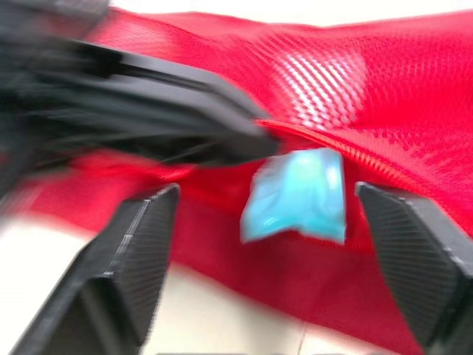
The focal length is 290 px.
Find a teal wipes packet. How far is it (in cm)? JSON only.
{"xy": [298, 190], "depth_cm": 11.8}
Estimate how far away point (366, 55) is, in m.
0.147
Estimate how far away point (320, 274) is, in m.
0.127
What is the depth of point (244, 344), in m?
0.120
